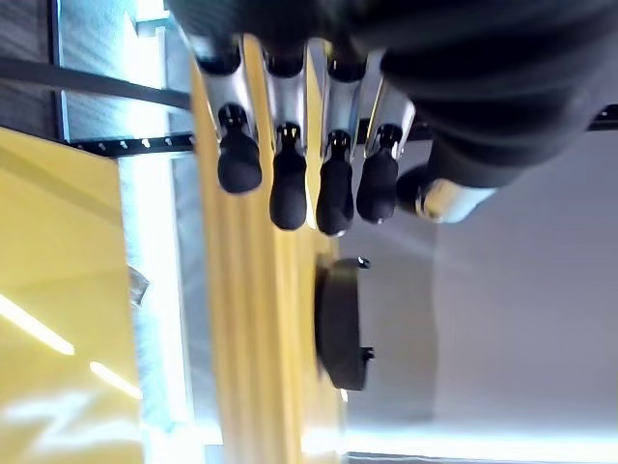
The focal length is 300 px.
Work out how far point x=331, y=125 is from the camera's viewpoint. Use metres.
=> 0.115
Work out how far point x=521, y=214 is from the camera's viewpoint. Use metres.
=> 0.642
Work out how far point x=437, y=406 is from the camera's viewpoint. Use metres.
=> 0.730
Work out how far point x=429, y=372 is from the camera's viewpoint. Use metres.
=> 0.725
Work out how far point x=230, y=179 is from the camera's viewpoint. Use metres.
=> 0.090
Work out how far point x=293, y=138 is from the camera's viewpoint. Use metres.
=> 0.120
